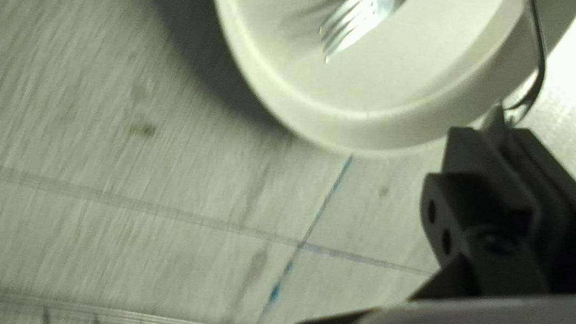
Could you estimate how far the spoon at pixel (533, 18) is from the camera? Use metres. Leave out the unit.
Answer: 0.384
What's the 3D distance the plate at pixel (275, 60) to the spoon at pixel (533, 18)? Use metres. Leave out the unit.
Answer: 0.182
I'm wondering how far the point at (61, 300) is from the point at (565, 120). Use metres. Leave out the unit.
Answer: 0.404
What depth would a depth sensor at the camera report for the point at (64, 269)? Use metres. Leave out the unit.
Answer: 0.317
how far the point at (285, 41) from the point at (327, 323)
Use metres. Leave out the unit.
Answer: 0.234
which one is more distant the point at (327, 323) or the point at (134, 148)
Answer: point at (134, 148)
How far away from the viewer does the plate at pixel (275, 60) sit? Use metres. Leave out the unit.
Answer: 0.315
